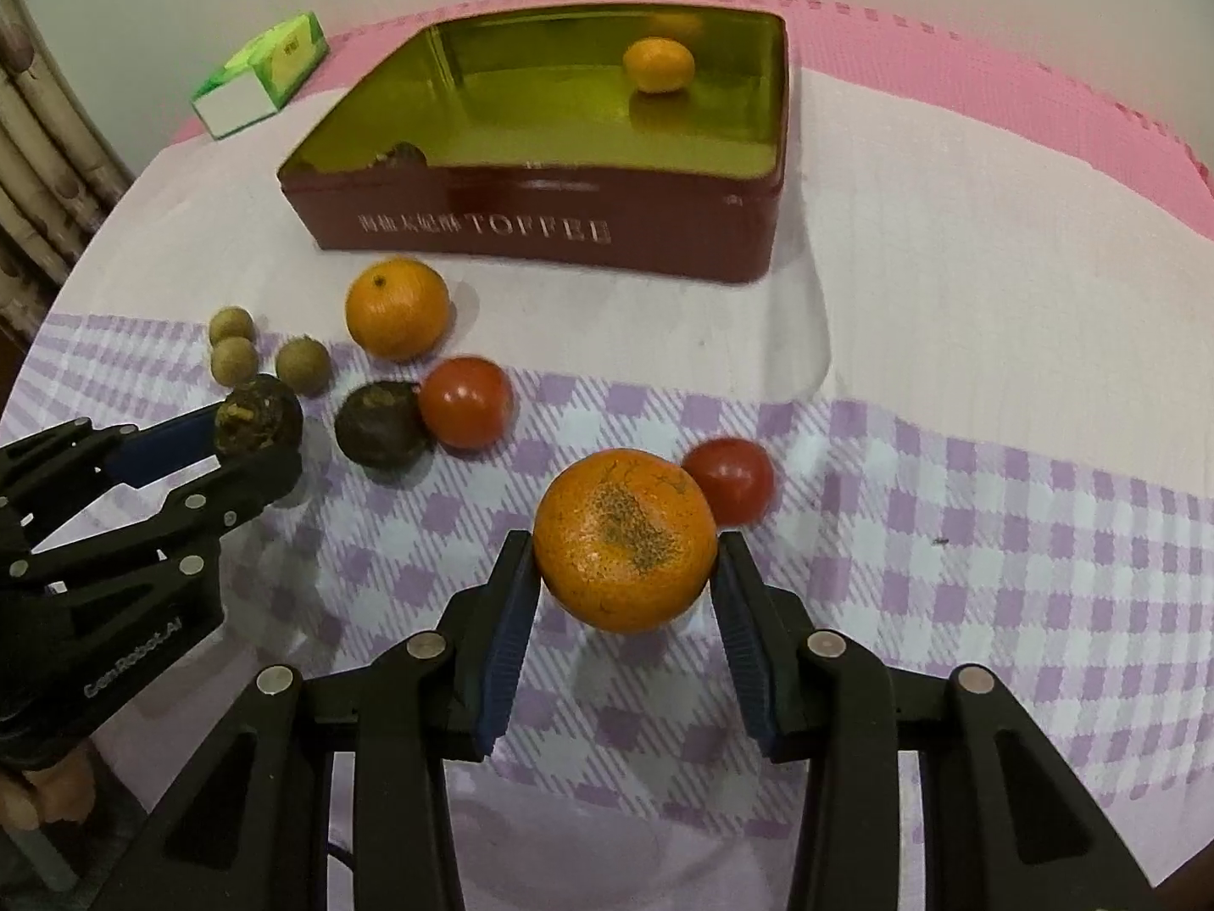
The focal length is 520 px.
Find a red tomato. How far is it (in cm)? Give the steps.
Location: (732, 469)
Edges: (712, 440), (759, 518)
Apparent span = √((759 − 712)² + (518 − 440)²) = 91 px
Real span ≈ 2.6 cm
Distance = focal length × real span ÷ apparent span = 520 × 2.6 ÷ 91 = 14.9 cm
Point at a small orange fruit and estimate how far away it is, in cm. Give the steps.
Location: (624, 530)
Edges: (584, 459), (666, 621)
Apparent span = √((666 − 584)² + (621 − 459)²) = 182 px
Real span ≈ 4.0 cm
Distance = focal length × real span ÷ apparent span = 520 × 4.0 ÷ 182 = 11.4 cm
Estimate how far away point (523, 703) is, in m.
0.14
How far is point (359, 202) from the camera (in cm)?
19.8
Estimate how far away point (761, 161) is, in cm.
23.1
